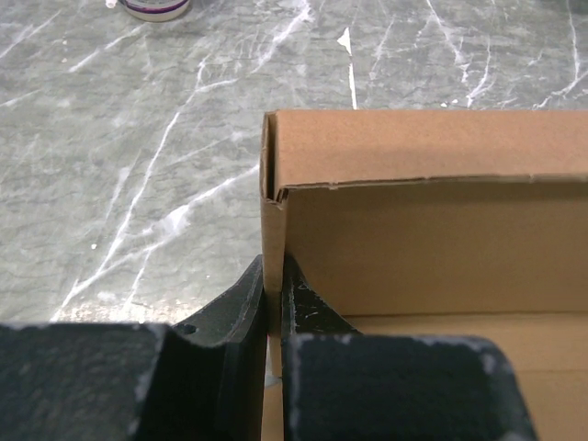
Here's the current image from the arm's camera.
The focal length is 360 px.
Of the two, the surface at (372, 70) and the surface at (572, 415), the farther is the surface at (372, 70).
Taking depth into account, the surface at (66, 35) and the surface at (414, 282) are 278 mm apart.
The camera sees the surface at (261, 279) at a depth of 114 mm.
Checking the surface at (414, 282) against the surface at (94, 16), the one with less depth is the surface at (414, 282).
